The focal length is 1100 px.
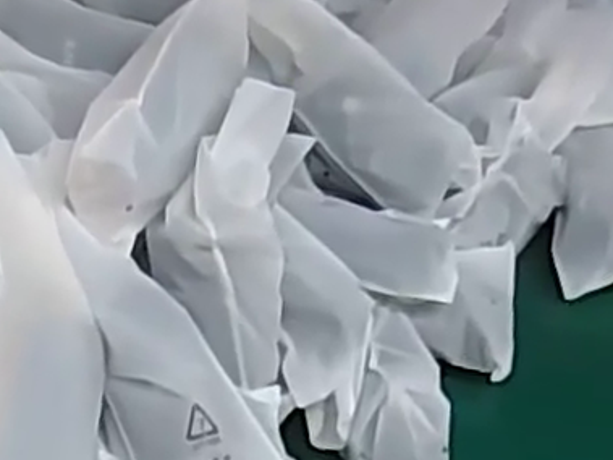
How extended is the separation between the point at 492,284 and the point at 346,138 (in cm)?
8.4

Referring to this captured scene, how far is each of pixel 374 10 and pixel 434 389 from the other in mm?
182

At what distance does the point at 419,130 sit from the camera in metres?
0.465

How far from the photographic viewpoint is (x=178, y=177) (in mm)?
381

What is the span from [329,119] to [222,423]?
152mm

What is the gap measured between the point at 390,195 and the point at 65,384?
0.176m

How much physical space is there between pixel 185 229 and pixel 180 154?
26 millimetres

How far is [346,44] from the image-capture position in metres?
0.444

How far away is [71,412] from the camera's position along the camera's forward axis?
0.344 m

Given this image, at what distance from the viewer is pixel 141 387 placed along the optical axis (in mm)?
359

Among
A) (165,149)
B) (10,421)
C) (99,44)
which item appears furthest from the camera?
(99,44)

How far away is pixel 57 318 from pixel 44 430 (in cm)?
3.6

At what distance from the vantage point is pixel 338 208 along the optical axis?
17.66 inches

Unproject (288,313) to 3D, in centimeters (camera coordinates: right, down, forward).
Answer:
(-0.7, 3.1, 41.8)

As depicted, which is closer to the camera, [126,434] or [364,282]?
[126,434]

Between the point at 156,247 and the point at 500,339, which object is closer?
the point at 156,247

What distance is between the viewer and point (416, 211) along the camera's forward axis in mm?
471

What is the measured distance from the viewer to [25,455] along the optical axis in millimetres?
331

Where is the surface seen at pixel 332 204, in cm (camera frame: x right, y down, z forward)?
(1.0, -1.0, 45.1)

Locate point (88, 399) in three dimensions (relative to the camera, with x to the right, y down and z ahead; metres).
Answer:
(-0.070, 0.055, 0.351)

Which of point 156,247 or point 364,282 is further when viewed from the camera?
point 364,282

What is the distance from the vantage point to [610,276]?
48.7 centimetres

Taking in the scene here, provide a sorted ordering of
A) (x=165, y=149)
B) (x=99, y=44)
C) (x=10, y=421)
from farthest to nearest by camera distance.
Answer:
(x=99, y=44), (x=165, y=149), (x=10, y=421)
